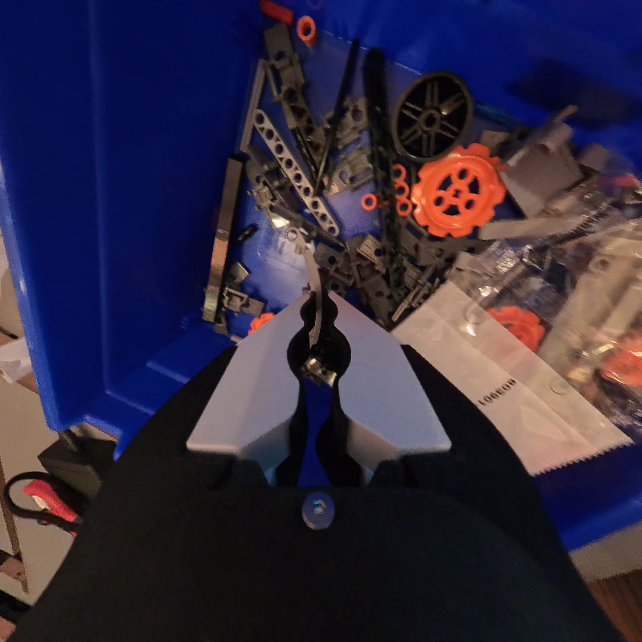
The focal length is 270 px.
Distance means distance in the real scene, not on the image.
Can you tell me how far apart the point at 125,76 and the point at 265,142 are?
7.0 centimetres

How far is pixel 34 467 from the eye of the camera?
0.34m

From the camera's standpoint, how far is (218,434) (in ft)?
0.22

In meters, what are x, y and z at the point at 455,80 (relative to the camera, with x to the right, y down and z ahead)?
(0.051, -0.091, 0.104)

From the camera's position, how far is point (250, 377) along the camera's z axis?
0.08 metres

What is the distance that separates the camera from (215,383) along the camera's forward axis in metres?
0.08

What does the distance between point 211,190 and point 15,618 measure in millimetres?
1510

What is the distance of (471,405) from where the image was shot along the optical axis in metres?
0.07

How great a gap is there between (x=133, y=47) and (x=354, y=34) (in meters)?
0.09

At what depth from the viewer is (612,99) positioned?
8.7 cm

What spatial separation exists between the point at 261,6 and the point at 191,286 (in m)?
0.14

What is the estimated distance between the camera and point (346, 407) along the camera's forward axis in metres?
0.07

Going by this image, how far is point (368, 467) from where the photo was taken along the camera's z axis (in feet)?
0.23

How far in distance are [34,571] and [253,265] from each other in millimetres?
952

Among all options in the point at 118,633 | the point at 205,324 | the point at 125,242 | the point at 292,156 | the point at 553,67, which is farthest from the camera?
the point at 205,324

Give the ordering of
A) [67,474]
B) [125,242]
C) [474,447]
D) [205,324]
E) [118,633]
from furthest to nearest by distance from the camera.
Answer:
[67,474], [205,324], [125,242], [474,447], [118,633]

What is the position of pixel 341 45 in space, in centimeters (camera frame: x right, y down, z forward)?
(0.9, -12.2, 12.2)

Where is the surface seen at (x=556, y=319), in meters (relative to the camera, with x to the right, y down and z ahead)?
(0.114, 0.000, 0.132)

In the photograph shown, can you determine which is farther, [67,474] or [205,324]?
[67,474]

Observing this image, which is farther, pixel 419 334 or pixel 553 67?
pixel 419 334

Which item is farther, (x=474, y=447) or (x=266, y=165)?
(x=266, y=165)

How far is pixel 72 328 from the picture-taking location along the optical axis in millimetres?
113

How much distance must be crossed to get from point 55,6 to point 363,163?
110 millimetres
